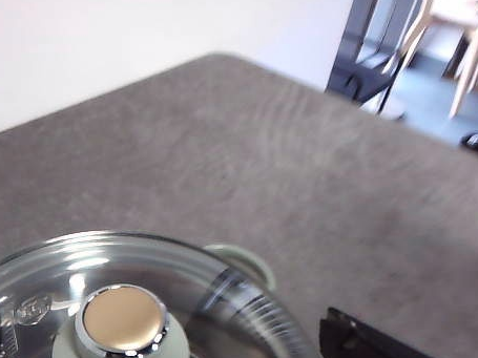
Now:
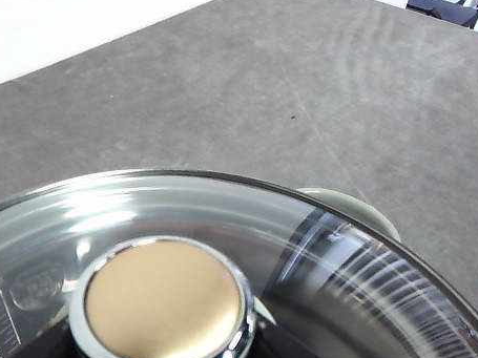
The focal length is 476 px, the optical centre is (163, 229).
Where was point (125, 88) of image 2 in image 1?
[89, 147]
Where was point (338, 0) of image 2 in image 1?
[266, 77]
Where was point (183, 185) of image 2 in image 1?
[136, 239]
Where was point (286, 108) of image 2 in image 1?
[218, 169]
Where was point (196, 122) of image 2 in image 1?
[147, 178]
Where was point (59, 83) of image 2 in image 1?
[34, 139]
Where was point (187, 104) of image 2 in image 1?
[140, 162]
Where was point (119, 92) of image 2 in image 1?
[84, 150]
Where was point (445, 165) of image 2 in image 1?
[334, 220]
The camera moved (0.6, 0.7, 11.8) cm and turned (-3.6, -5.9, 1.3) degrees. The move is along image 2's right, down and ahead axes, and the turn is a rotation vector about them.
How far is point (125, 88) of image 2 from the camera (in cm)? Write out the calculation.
Match in image 1: (89, 147)
Lens distortion: small
With the camera's turn undone = (89, 147) rotated by (3.6, 5.9, -1.3) degrees = (136, 118)
Parallax in y = 118 − 88 = 30 px
Pixels from centre = 118 − 229 = -111 px
Depth = (focal length × move down − pixels from centre × move ahead) ÷ parallax = (476 × 0.7 − (-111) × 11.8) ÷ 30 = (333.2 − (-1309.8)) ÷ 30 = 1643 ÷ 30 = 54.8 cm
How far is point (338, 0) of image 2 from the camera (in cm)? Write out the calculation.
Match in image 1: (266, 77)
Lens distortion: small
With the camera's turn undone = (266, 77) rotated by (3.6, 5.9, -1.3) degrees = (318, 35)
Parallax in y = 35 − 0 = 35 px
Pixels from centre = 35 − 229 = -194 px
Depth = (focal length × move down − pixels from centre × move ahead) ÷ parallax = (476 × 0.7 − (-194) × 11.8) ÷ 35 = (333.2 − (-2289.2)) ÷ 35 = 2622.4 ÷ 35 = 74.9 cm
